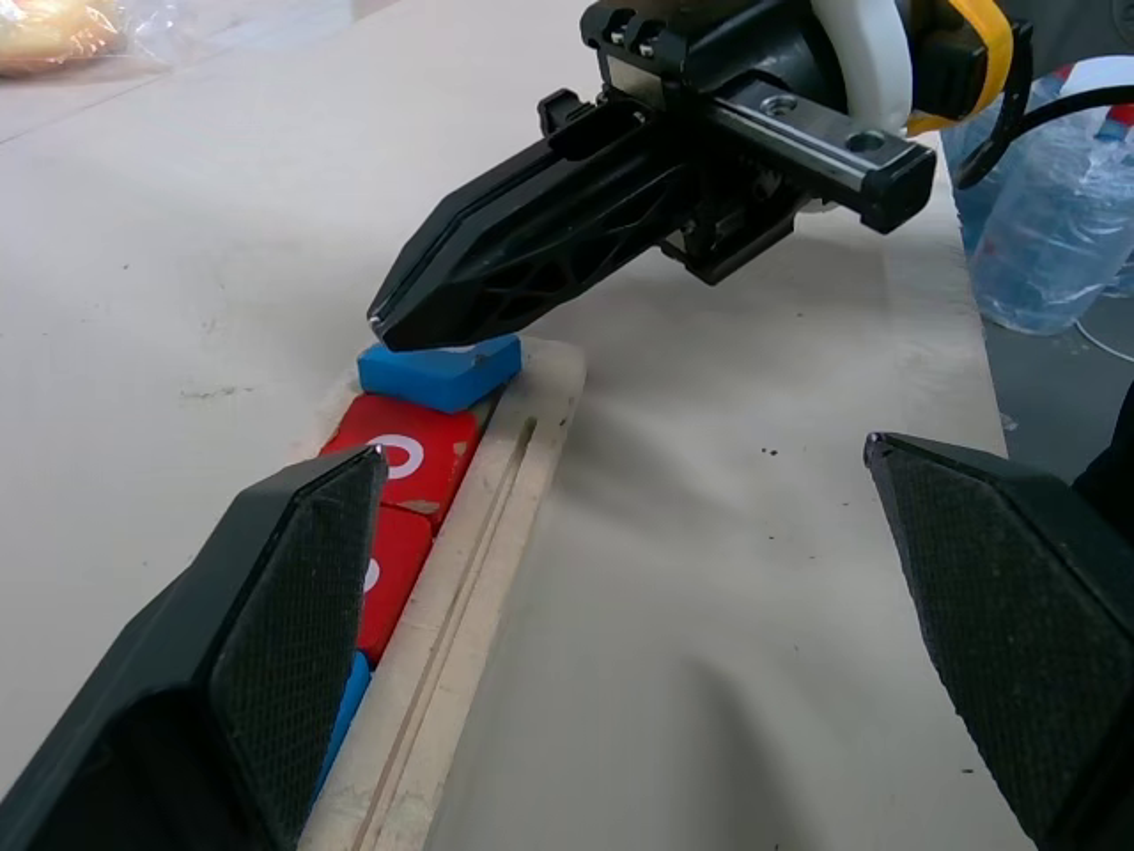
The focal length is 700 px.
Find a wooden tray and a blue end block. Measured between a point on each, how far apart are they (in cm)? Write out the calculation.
Wooden tray: at (516, 516), depth ~ 15.8 cm
Blue end block: at (440, 371), depth ~ 16.4 cm
Offset in the image plane ~ 3.8 cm
Depth offset = 16.4 - 15.8 = 0.6 cm
Total distance = sqrt(offset in the image plane**2 + depth offset**2) = sqrt(3.8**2 + 0.6**2) = 3.8 cm
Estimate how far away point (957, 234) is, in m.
0.28
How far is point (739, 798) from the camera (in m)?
0.12
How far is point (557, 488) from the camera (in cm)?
17.2
